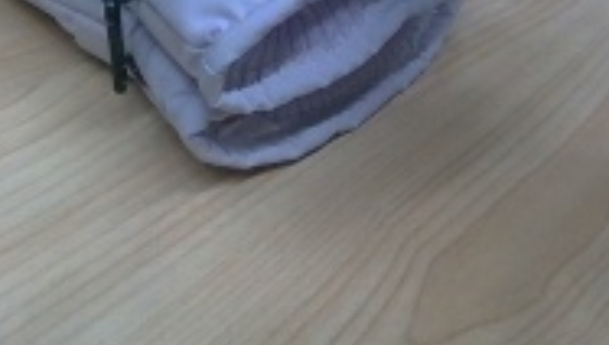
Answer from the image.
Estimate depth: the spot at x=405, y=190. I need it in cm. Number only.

18.6

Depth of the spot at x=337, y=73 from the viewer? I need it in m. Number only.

0.180

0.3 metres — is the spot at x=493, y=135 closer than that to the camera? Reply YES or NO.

YES.

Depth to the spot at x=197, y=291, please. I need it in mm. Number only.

157

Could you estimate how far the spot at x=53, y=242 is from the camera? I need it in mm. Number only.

163

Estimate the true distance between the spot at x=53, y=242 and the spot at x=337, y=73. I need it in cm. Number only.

8.1

